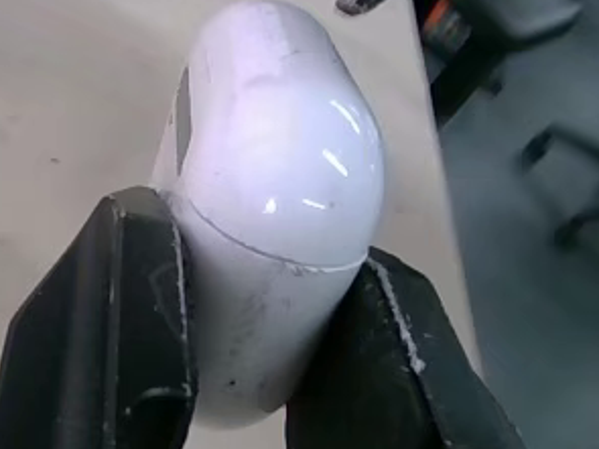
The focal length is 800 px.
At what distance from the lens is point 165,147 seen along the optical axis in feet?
0.30

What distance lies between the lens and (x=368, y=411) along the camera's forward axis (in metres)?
0.07

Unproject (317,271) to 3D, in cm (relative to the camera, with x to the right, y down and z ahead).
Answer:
(0.1, 0.4, 7.3)

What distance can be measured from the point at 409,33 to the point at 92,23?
0.514 ft

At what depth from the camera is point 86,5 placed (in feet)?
0.80

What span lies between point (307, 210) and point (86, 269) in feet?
0.07

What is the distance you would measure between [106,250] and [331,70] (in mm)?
30

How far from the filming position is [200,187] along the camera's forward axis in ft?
0.24

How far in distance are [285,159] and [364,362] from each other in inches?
0.75

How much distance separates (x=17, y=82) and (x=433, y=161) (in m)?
0.14

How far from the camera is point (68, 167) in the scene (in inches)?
7.66

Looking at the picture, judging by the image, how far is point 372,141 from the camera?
79 millimetres

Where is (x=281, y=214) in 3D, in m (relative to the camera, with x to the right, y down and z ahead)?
(-0.002, -0.001, 0.071)

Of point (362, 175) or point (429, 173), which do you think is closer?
point (362, 175)

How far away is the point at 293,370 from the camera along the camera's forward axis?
0.258 feet

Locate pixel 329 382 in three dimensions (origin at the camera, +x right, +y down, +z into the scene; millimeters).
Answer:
(3, 15, 76)

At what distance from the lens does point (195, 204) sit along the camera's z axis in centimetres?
7.3

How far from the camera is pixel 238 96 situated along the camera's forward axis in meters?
0.08
